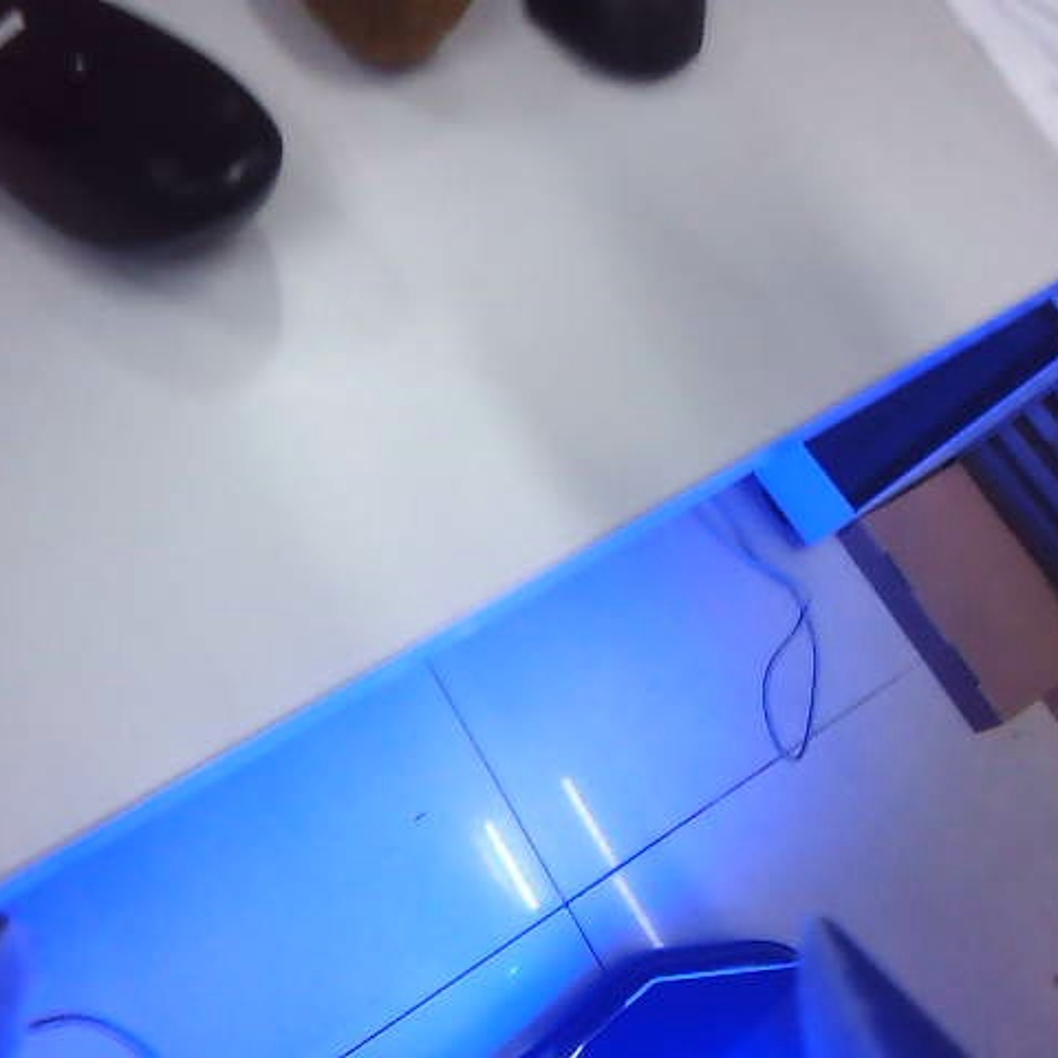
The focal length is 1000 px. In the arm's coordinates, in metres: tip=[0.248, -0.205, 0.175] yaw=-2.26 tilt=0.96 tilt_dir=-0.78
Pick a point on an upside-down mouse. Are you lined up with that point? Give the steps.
Upside-down mouse: pixel (102, 146)
Where the gripper would land if lowered straight down: (342, 1003)
Gap right in the picture ≈ -0.085 m
Gap up in the picture ≈ 0.193 m
Picture right, in the arm's axes = (cos(yaw), sin(yaw)) = (cos(-2.26), sin(-2.26)) = (-0.636, -0.772)
Picture up, in the arm's axes = (-sin(yaw), cos(yaw)) = (0.772, -0.636)
Move = gap right × picture right + gap up × picture up = -0.085 × (-0.636, -0.772) + 0.193 × (0.772, -0.636) = (0.203, -0.057) m
New position = tip + move = (0.248, -0.205) + (0.203, -0.057) = (0.451, -0.262) m
Distance to move = √(0.203² + (-0.057)²) = 0.211 m
Lined up (within 0.02 m)? 0.211 ≥ 0.02, so no
